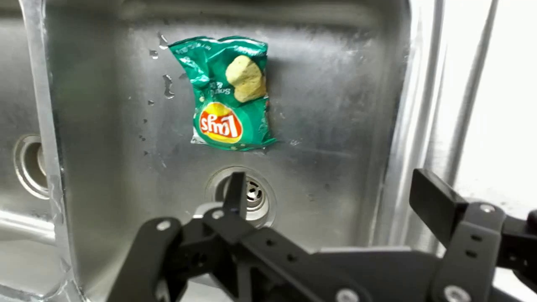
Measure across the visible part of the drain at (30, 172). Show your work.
Real span ≈ 11.0 cm
Edge pixels: (25, 135), (33, 194)
Apparent span = √((33 - 25)² + (194 - 135)²) = 60 px
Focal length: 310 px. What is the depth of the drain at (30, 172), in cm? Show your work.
Depth = focal length × real span / apparent span = 310 × 11.0 / 60 = 56.8 cm
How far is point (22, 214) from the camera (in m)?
0.570
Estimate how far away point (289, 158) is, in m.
0.415
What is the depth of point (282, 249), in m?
0.088
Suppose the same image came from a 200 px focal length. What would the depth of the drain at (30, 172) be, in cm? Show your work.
Depth = focal length × real span / apparent span = 200 × 11.0 / 60 = 36.7 cm
